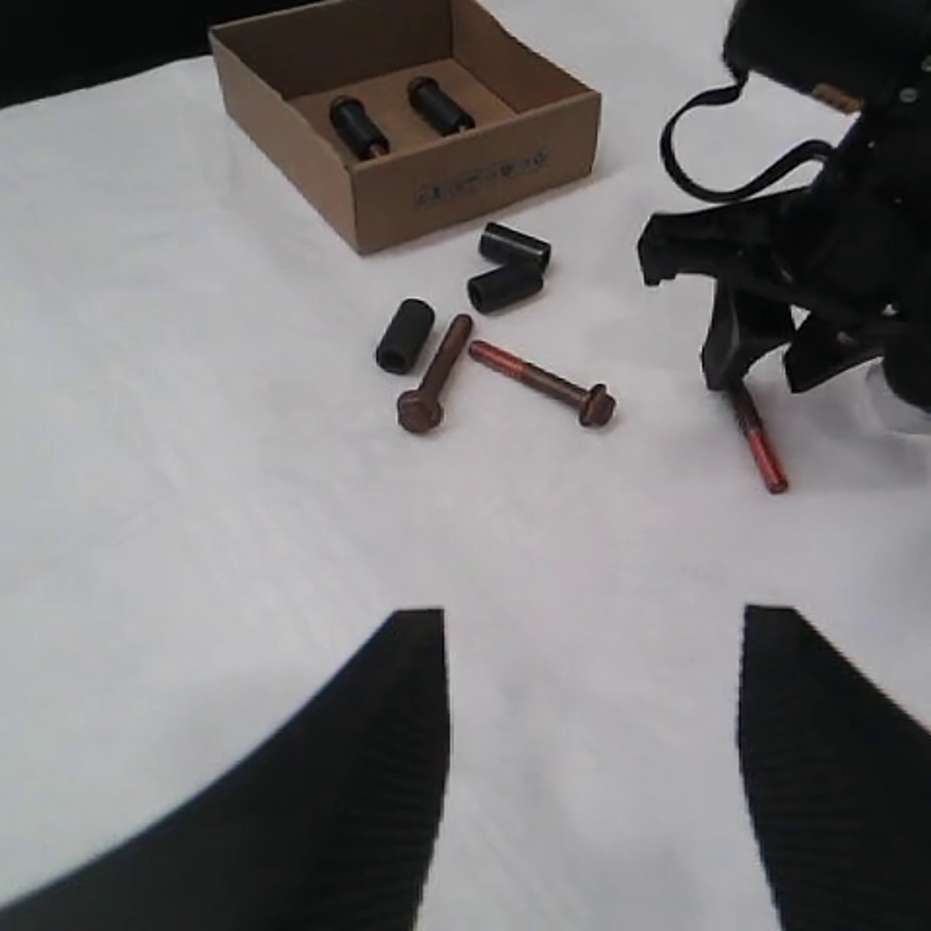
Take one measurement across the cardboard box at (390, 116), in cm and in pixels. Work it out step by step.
Real size ≈ 16.9 cm
Endpoints: (258, 148), (571, 73)
Size in pixels = √((571 − 258)² + (148 − 73)²) = 322 px
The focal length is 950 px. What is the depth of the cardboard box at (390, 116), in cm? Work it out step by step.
Distance = focal length × real size ÷ size in pixels = 950 × 16.9 ÷ 322 = 49.9 cm
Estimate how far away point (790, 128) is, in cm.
61.5
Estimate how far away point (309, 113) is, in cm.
52.9
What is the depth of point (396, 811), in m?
0.092
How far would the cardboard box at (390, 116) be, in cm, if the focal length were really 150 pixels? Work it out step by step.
Distance = focal length × real size ÷ size in pixels = 150 × 16.9 ÷ 322 = 7.9 cm
